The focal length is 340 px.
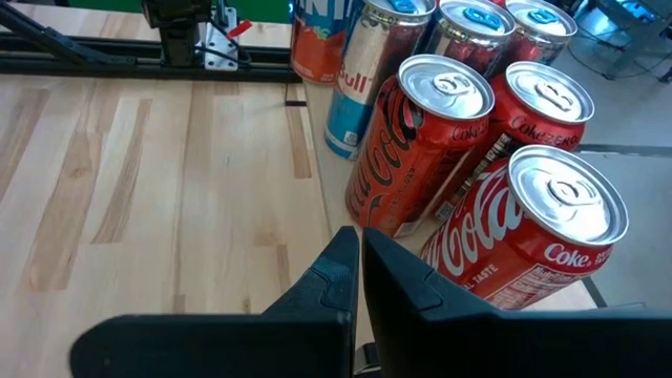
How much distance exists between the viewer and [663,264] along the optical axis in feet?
5.203

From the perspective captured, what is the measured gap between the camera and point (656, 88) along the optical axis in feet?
8.666

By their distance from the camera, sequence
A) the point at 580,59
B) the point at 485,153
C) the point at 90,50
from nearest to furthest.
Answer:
1. the point at 485,153
2. the point at 90,50
3. the point at 580,59

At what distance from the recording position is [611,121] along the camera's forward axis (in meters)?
2.253

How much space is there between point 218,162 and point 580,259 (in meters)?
0.411

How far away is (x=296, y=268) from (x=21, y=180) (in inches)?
13.21

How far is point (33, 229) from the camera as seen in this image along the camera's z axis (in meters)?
0.360

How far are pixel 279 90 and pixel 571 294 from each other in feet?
1.551

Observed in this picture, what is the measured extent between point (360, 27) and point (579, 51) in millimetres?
3422

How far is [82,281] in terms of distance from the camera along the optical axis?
33.9cm

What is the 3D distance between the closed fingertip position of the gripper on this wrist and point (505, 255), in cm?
7.8

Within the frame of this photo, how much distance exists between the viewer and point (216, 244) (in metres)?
0.388

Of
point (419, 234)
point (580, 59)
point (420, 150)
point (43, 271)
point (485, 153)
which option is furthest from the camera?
point (580, 59)

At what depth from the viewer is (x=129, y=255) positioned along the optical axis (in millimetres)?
363

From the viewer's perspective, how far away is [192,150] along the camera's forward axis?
0.460 meters

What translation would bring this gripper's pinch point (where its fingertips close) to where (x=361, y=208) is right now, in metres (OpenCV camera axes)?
(0.009, -0.002, 0.133)

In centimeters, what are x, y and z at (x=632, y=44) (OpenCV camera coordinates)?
(237.9, -111.7, 268.5)

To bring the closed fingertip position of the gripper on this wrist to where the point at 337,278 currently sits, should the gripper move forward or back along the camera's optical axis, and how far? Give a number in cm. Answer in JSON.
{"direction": "back", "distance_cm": 3.9}

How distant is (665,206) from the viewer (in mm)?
1834

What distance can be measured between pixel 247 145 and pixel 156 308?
236 millimetres

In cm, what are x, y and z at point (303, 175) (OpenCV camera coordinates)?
(-4.1, -1.3, 46.7)

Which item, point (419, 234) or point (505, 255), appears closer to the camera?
point (505, 255)

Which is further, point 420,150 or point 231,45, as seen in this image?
point 231,45

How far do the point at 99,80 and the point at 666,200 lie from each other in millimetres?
2587

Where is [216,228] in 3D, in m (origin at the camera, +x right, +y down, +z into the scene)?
(-0.138, 0.051, 0.400)

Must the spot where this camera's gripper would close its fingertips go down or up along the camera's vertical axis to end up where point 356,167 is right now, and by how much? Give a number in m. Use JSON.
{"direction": "up", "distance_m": 0.031}

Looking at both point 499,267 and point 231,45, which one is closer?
point 499,267
